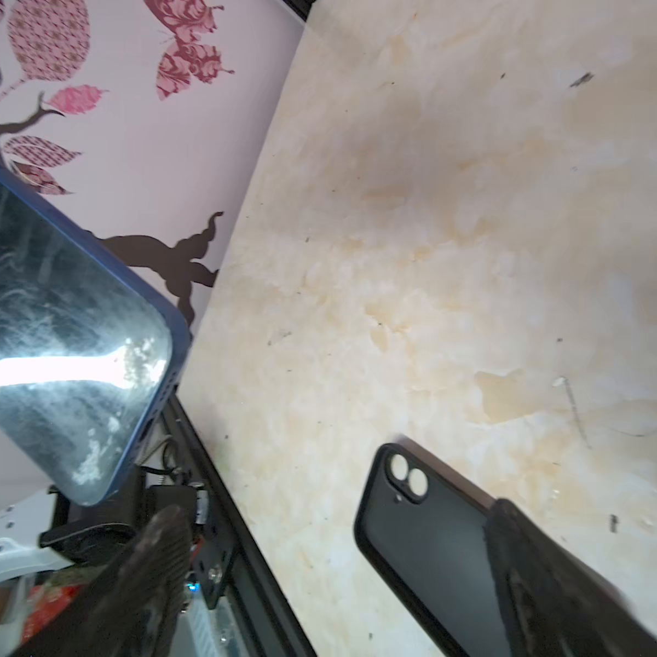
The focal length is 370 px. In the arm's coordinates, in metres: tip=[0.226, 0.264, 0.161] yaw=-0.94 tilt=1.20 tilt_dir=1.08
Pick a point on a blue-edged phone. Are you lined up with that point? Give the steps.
Blue-edged phone: at (35, 320)
Going straight down, the gripper lands at: (558, 530)
Offset right in the picture ≈ -0.055 m
Offset up in the picture ≈ 0.052 m
Picture right, in the arm's axes = (cos(yaw), sin(yaw)) = (cos(-0.94), sin(-0.94)) = (0.590, -0.808)
Picture up, in the arm's axes = (-sin(yaw), cos(yaw)) = (0.808, 0.590)
Move = offset right × picture right + offset up × picture up = -0.055 × (0.590, -0.808) + 0.052 × (0.808, 0.590) = (0.010, 0.075) m
Goal = tip + move = (0.226, 0.264) + (0.010, 0.075) = (0.236, 0.339) m
Length of the move = √(0.010² + 0.075²) = 0.076 m
Lined up (within 0.02 m)? 0.076 ≥ 0.02, so no
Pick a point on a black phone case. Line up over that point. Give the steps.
Black phone case: at (418, 537)
Going straight down, the gripper lands at: (558, 530)
Offset right in the picture ≈ -0.084 m
Offset up in the picture ≈ -0.001 m
Picture right, in the arm's axes = (cos(yaw), sin(yaw)) = (cos(-0.94), sin(-0.94)) = (0.590, -0.808)
Picture up, in the arm's axes = (-sin(yaw), cos(yaw)) = (0.808, 0.590)
Move = offset right × picture right + offset up × picture up = -0.084 × (0.590, -0.808) + (-0.001) × (0.808, 0.590) = (-0.050, 0.067) m
Goal = tip + move = (0.226, 0.264) + (-0.050, 0.067) = (0.176, 0.331) m
Length of the move = √((-0.050)² + 0.067²) = 0.084 m
Lined up to begin with (within 0.02 m)? 0.084 ≥ 0.02, so no
